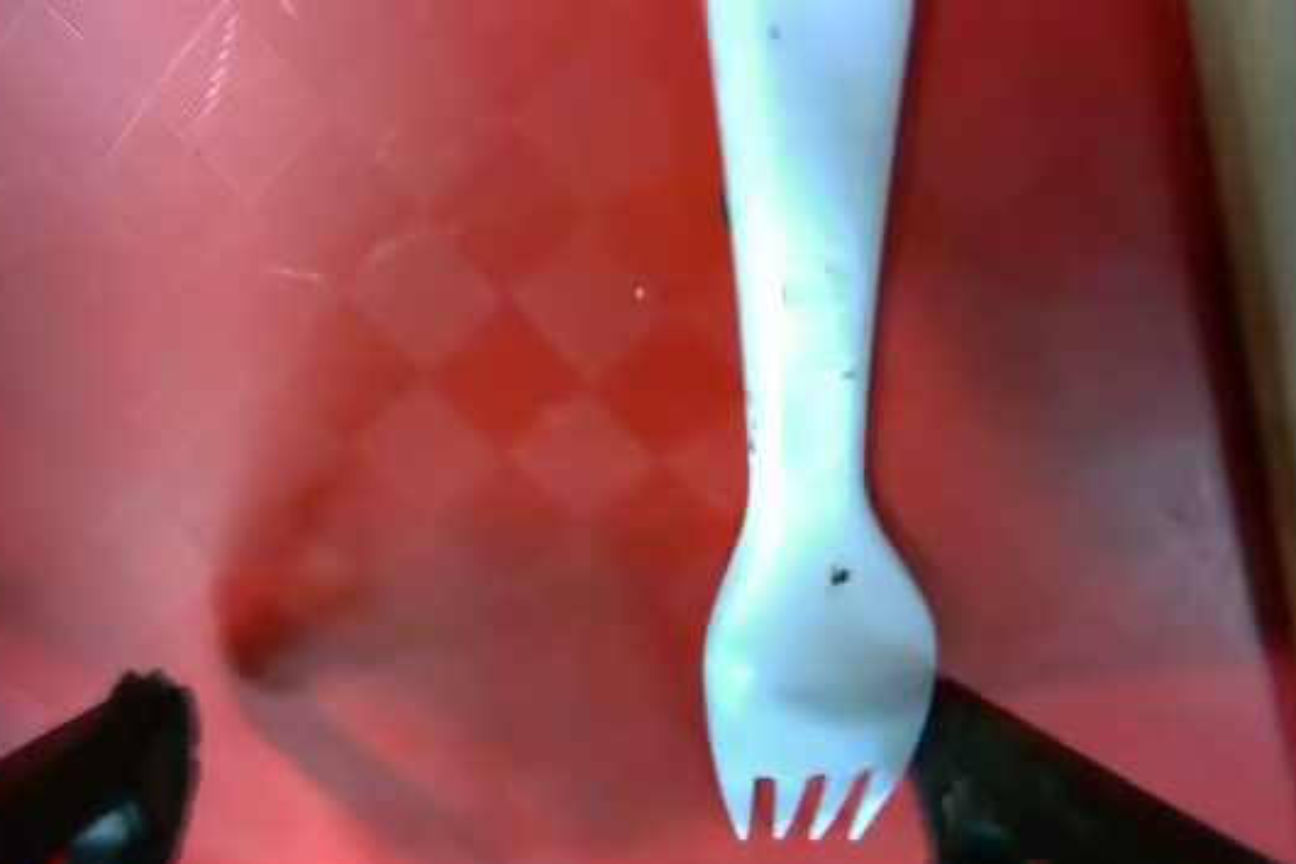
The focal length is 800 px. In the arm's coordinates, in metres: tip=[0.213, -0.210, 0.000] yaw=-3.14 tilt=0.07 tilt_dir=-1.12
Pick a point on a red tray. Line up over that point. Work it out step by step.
Red tray: pixel (262, 367)
Going straight down, the gripper lands at: (547, 674)
Gap right in the image ≈ -0.032 m
Gap up in the image ≈ 0.041 m
Image right, in the arm's axes = (cos(yaw), sin(yaw)) = (cos(-3.14), sin(-3.14)) = (-1.000, -0.002)
Image up, in the arm's axes = (-sin(yaw), cos(yaw)) = (0.002, -1.000)
Move = gap right × image right + gap up × image up = -0.032 × (-1.000, -0.002) + 0.041 × (0.002, -1.000) = (0.032, -0.041) m
Target = tip + move = (0.213, -0.210) + (0.032, -0.041) = (0.245, -0.251) m
Length of the move = √(0.032² + (-0.041)²) = 0.052 m
Lined up before the move (within 0.02 m)? 0.052 ≥ 0.02, so no
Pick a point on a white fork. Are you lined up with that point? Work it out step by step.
White fork: pixel (809, 491)
Going straight down, the gripper lands at: (547, 674)
Gap right in the image ≈ 0.028 m
Gap up in the image ≈ 0.030 m
Image right, in the arm's axes = (cos(yaw), sin(yaw)) = (cos(-3.14), sin(-3.14)) = (-1.000, -0.002)
Image up, in the arm's axes = (-sin(yaw), cos(yaw)) = (0.002, -1.000)
Move = gap right × image right + gap up × image up = 0.028 × (-1.000, -0.002) + 0.030 × (0.002, -1.000) = (-0.028, -0.030) m
Target = tip + move = (0.213, -0.210) + (-0.028, -0.030) = (0.185, -0.240) m
Length of the move = √((-0.028)² + (-0.030)²) = 0.041 m
Lined up (within 0.02 m)? 0.041 ≥ 0.02, so no
